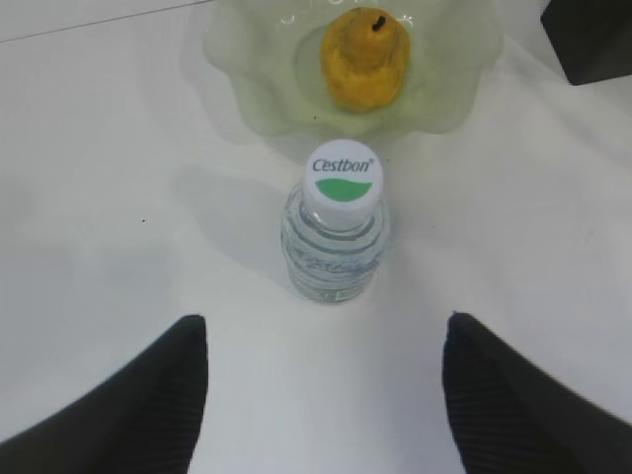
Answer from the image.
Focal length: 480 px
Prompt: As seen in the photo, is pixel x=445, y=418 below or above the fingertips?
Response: below

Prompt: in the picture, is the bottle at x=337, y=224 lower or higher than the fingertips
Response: higher

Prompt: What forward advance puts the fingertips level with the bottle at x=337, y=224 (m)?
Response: 0.080 meters

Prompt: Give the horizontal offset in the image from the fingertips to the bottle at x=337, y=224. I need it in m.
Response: 0.006 meters right

